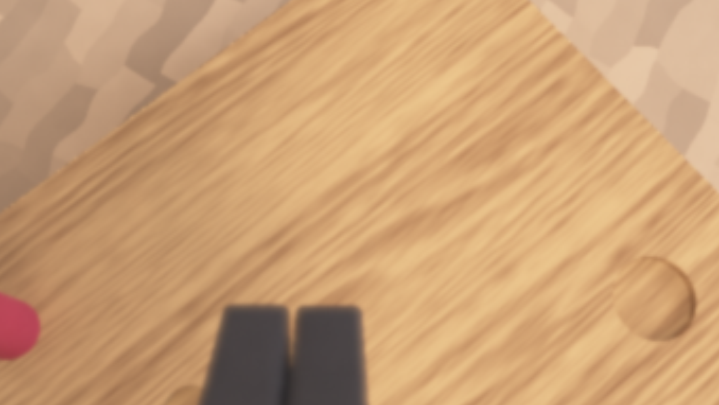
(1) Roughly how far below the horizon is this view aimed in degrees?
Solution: 74 degrees.
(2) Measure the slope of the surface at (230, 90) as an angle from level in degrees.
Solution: 0 degrees.
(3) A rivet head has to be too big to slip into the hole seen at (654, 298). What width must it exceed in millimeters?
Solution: 22 millimeters.
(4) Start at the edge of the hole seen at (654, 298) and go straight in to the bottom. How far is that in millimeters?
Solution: 3 millimeters.
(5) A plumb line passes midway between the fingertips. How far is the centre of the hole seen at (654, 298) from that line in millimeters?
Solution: 95 millimeters.
